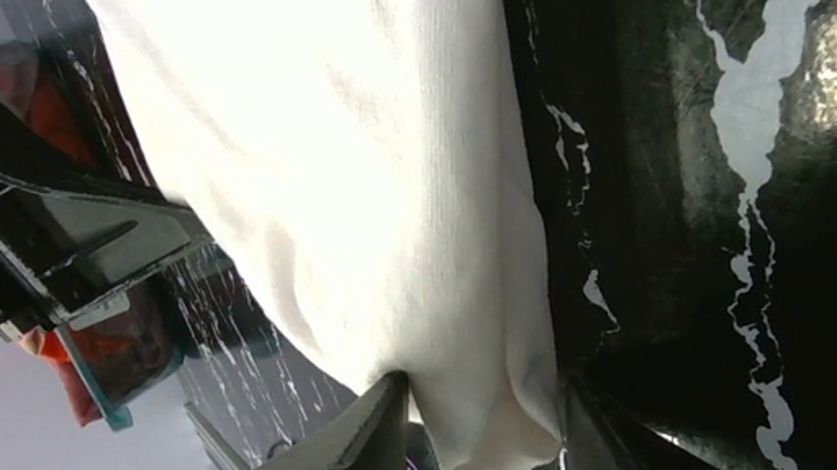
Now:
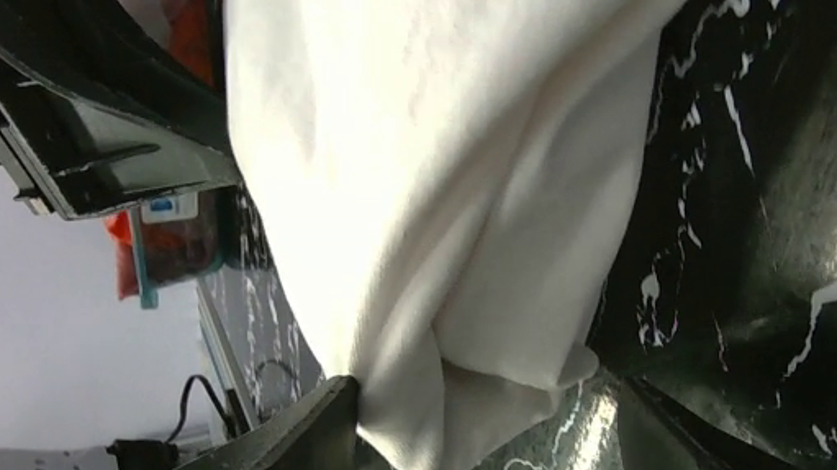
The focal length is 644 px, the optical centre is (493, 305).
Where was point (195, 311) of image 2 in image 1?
[198, 441]
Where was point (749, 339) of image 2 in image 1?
moved
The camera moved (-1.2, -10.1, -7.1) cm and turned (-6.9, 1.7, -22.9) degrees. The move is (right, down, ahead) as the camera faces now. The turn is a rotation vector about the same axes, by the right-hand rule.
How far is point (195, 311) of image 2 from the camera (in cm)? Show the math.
Match in image 1: (198, 441)
Lens distortion: small
Corrected for the turn = (198, 441) rotated by (6.9, -1.7, 22.9) degrees = (162, 236)
Parallax in y = 236 - 311 = -75 px
Pixels from centre = 236 - 305 = -69 px
Depth = (focal length * move down - pixels from centre * move ahead) / parallax = (644 * (-10.1) - (-69) * (-7.1)) / (-75) = (-6504.4 - 489.9) / (-75) = -6994.3 / (-75) = 93.3 cm
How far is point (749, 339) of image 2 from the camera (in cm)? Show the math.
Match in image 1: it moved, so can't triangulate
Estimated depth: about 13.8 cm
